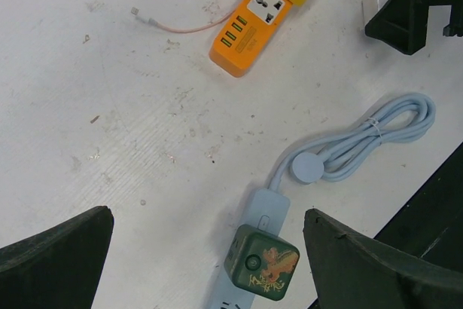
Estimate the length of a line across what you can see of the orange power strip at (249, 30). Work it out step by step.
Real size ≈ 4.9 cm
Opposite edges: (230, 16), (266, 42)
Size in the image = √((266 − 230)² + (42 − 16)²) = 44 px
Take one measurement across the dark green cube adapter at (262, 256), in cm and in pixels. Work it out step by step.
Real size ≈ 5.7 cm
Opposite edges: (249, 291), (271, 234)
Size in the image = √((271 − 249)² + (291 − 234)²) = 61 px
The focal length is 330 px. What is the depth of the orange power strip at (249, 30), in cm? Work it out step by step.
Distance = focal length × real size / size in the image = 330 × 4.9 / 44 = 36.8 cm
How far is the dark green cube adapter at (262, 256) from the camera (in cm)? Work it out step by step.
Distance = focal length × real size / size in the image = 330 × 5.7 / 61 = 30.8 cm
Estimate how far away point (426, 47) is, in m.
0.428
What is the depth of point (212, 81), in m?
0.391
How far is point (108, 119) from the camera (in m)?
0.375
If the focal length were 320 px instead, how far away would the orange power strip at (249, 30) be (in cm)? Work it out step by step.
Distance = focal length × real size / size in the image = 320 × 4.9 / 44 = 35.6 cm
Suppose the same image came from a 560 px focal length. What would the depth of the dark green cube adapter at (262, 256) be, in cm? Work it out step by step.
Distance = focal length × real size / size in the image = 560 × 5.7 / 61 = 52.3 cm
